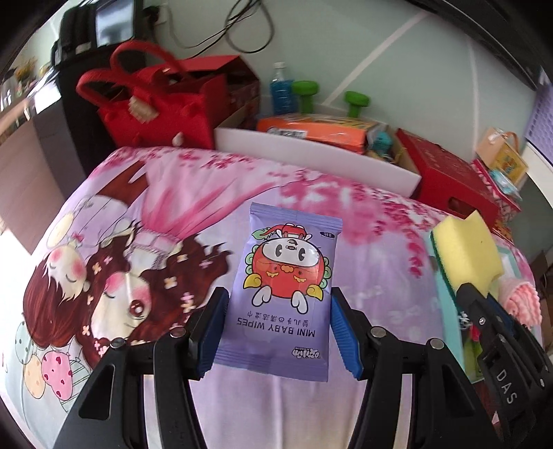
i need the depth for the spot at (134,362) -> 5.8 cm
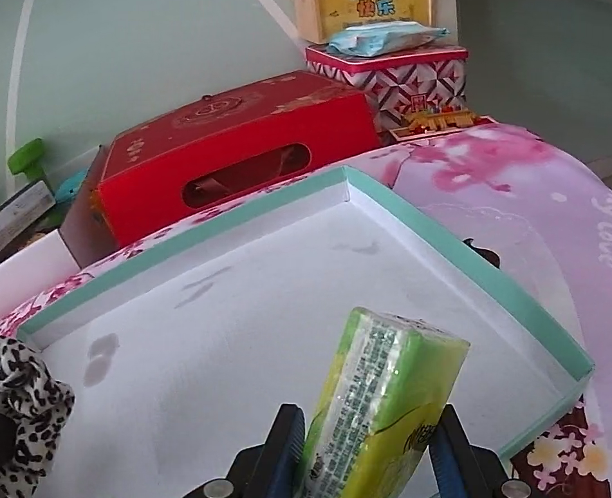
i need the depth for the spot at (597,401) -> 13.5 cm
